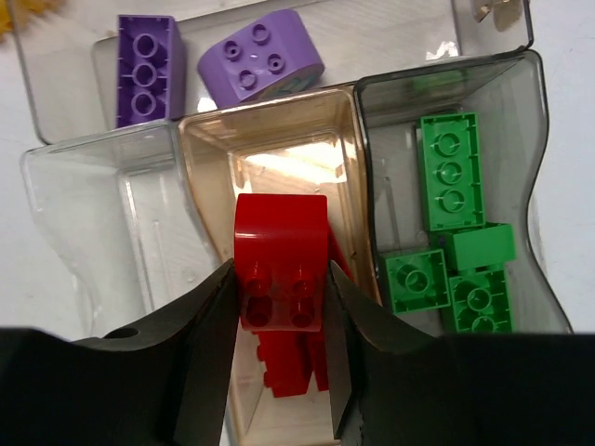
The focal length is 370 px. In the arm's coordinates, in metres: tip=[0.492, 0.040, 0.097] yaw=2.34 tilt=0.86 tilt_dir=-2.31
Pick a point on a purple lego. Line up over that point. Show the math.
Purple lego: pixel (270, 59)
Going straight down, the gripper lands at: (282, 268)
Gap right in the picture ≈ -0.011 m
Gap up in the picture ≈ 0.100 m
Picture right, in the arm's axes = (cos(yaw), sin(yaw)) = (cos(2.34), sin(2.34)) = (-0.696, 0.718)
Picture up, in the arm's axes = (-sin(yaw), cos(yaw)) = (-0.718, -0.696)
Move = gap right × picture right + gap up × picture up = -0.011 × (-0.696, 0.718) + 0.100 × (-0.718, -0.696) = (-0.064, -0.077) m
Goal = tip + move = (0.492, 0.040) + (-0.064, -0.077) = (0.428, -0.037) m
Distance to move = √((-0.064)² + (-0.077)²) = 0.100 m
Lined up before moving (within 0.02 m)? 0.100 ≥ 0.02, so no
